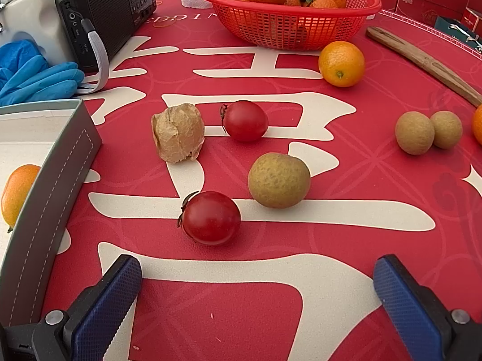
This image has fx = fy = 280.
Query: How much jaw opening does the cherry tomato at (210, 218) require?
Result: 24 millimeters
Query: How wide is the husked physalis at (177, 133), so I know how far to open the claw?
Result: 27 millimeters
Query: Which one is closer up, the longan at (279, 180) or the black radio at (106, 4)?
Result: the longan
Query: distance camera the red table mat at (219, 322)
Result: 98 millimeters
